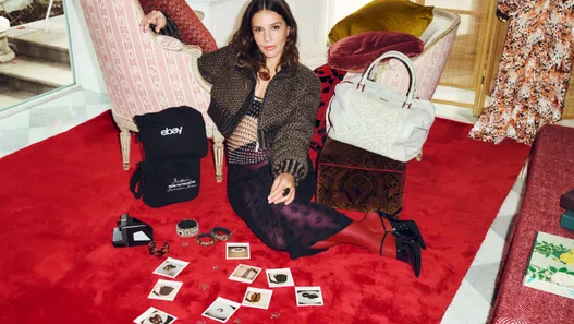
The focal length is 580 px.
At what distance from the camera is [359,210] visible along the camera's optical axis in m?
3.03

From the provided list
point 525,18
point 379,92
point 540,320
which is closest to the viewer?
point 540,320

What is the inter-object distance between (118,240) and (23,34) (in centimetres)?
267

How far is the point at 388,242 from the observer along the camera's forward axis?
272 centimetres

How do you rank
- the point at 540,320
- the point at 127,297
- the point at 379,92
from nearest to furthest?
the point at 540,320 → the point at 127,297 → the point at 379,92

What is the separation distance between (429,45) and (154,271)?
198 cm

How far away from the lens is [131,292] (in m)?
2.49

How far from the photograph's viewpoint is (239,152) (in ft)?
9.28

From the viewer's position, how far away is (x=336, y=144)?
9.87 feet

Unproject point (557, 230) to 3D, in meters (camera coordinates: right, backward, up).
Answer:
(0.85, -1.83, -0.22)

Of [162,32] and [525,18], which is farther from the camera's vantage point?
[525,18]

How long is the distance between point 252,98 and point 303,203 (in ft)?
1.81

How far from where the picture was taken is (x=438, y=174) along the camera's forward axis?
357cm

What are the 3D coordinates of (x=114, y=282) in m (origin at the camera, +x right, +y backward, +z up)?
(-0.76, -2.56, -0.53)

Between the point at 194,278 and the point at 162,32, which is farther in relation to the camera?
the point at 162,32

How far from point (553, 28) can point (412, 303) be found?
2.31 m

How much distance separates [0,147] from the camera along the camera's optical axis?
3.80 m

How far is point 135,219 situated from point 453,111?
277 centimetres

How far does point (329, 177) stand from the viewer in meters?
2.96

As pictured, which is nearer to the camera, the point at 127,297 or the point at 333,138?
the point at 127,297

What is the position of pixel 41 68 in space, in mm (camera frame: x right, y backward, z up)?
(-2047, -4804, 782)

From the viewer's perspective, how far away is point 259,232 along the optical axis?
2.72m

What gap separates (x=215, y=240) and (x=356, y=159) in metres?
0.81
